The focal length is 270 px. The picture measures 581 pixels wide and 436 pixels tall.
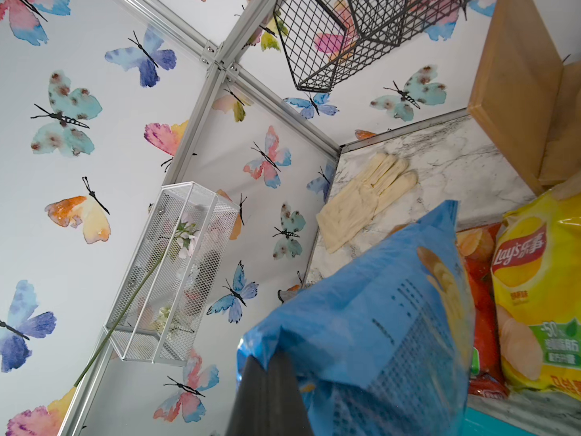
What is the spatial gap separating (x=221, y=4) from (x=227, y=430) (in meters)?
0.620

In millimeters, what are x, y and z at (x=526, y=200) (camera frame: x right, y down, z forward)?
(326, -23, 413)

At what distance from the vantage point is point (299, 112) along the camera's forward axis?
0.720 meters

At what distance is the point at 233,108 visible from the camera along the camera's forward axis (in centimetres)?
64.9

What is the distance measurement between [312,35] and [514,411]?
585 millimetres

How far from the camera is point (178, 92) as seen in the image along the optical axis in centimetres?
57.1

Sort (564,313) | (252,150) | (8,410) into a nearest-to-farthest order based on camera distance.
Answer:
(564,313)
(8,410)
(252,150)

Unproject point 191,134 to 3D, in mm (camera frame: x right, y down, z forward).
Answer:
(-212, -166, 547)

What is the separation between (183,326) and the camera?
1.321 feet

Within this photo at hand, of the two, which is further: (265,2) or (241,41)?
(241,41)

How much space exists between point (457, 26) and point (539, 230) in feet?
1.000

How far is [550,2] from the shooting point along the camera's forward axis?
37.4 centimetres

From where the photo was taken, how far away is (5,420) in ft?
1.264

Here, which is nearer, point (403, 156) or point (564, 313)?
point (564, 313)

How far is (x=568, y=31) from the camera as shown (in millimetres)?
396

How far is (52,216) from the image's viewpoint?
0.441 metres

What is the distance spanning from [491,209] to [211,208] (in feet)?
1.411

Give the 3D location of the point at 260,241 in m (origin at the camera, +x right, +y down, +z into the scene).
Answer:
(-0.081, 0.056, 0.693)

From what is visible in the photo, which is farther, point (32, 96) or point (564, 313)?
point (32, 96)

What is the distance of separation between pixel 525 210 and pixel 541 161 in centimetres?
5.6

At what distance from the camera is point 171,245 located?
483 millimetres

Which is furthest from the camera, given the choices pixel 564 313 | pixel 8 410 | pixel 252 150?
pixel 252 150

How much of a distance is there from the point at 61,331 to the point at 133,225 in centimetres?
21.7
